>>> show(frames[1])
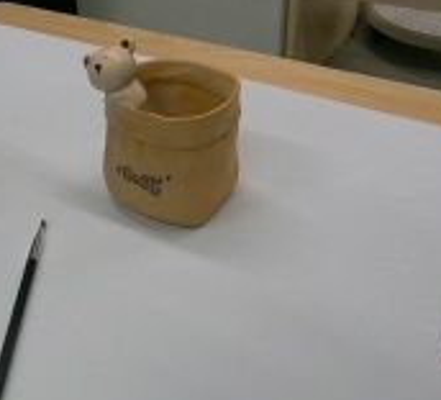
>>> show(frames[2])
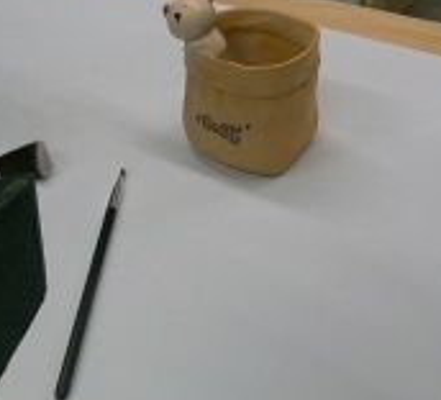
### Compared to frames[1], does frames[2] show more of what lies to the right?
No

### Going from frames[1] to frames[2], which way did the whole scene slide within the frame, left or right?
Right

